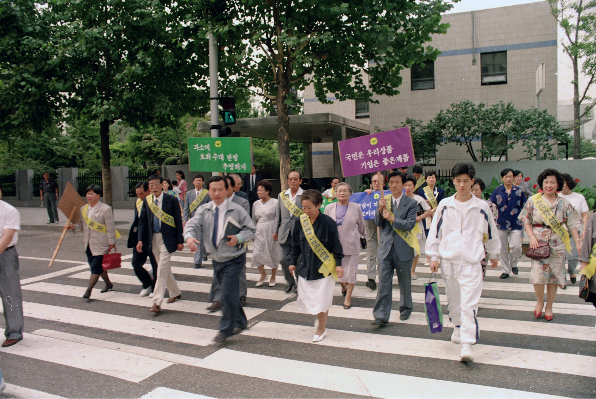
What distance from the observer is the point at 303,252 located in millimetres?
5008

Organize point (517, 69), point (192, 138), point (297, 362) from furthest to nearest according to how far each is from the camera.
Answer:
point (517, 69), point (192, 138), point (297, 362)

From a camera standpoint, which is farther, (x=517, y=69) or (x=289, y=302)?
(x=517, y=69)

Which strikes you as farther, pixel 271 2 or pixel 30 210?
pixel 30 210

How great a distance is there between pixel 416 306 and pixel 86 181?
21487 mm

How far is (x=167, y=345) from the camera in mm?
4941

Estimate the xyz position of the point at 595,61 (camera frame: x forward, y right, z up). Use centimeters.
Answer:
(1591, 1057, 490)

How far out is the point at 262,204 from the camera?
7652 mm

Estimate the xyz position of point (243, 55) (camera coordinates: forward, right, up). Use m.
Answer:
(12.32, -1.49, 3.96)

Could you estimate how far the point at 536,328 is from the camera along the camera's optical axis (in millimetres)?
5180

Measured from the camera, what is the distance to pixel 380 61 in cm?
1507

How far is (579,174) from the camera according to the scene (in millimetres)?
15750

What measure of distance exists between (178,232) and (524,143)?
14066 mm

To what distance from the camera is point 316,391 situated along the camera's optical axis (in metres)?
3.74

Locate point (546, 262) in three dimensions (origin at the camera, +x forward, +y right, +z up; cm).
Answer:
(540, 300, -76)

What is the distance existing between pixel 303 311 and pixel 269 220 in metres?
2.57

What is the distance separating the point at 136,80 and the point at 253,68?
3.72m

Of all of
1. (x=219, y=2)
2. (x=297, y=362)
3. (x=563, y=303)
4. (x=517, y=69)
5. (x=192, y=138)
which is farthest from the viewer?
(x=517, y=69)

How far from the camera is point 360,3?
38.5ft

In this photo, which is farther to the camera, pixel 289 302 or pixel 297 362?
pixel 289 302

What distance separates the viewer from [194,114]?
1591 cm

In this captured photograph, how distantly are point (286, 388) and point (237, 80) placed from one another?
505 inches

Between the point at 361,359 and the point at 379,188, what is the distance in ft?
7.73
